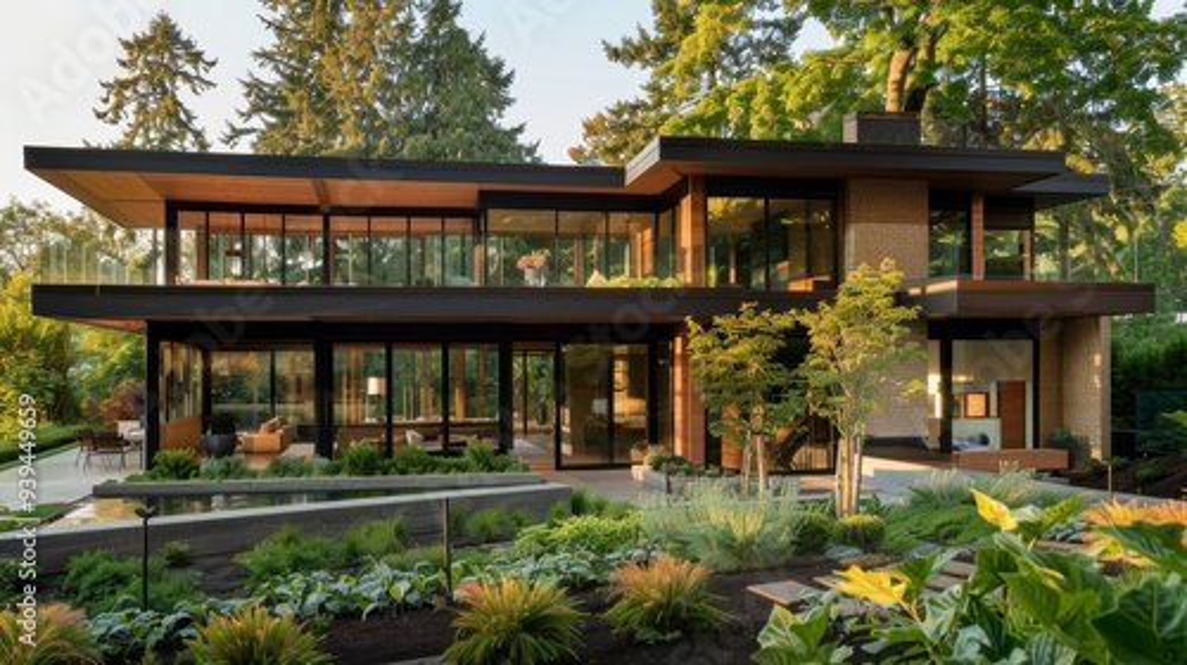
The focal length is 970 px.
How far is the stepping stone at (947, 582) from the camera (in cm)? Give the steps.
Edge pixels: (926, 588), (967, 573)
True span ≈ 33.5 cm
Apparent span = √((967 − 926)² + (588 − 573)²) = 44 px
Depth = focal length × true span ÷ apparent span = 970 × 33.5 ÷ 44 = 738.5 cm
